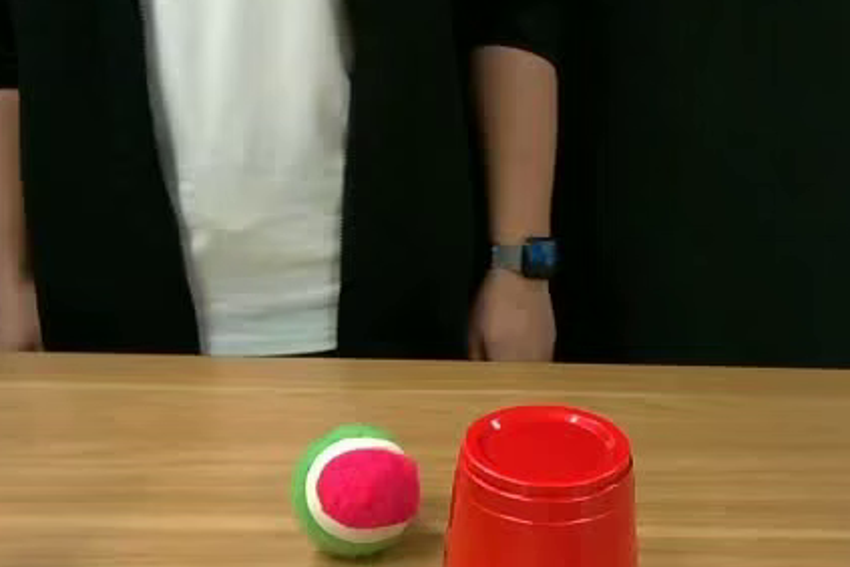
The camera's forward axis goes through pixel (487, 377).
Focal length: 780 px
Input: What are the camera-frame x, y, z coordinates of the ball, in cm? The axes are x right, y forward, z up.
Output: -6.3, 37.3, -5.6
